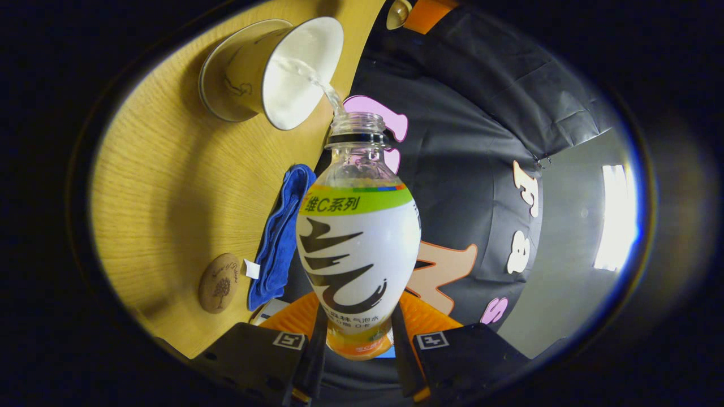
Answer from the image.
> Which is nearer in depth, the point at x=405, y=259 or the point at x=450, y=122?
the point at x=405, y=259
> The point at x=431, y=322 — depth?
about 7.5 cm
> camera to the point at x=391, y=116 distance pls
about 65.7 cm
> What depth does the camera see the point at x=218, y=284 at?
about 17.6 cm
> Ranking the point at x=300, y=181 and the point at x=397, y=146 by distance from the camera, which comes out farther?
the point at x=397, y=146
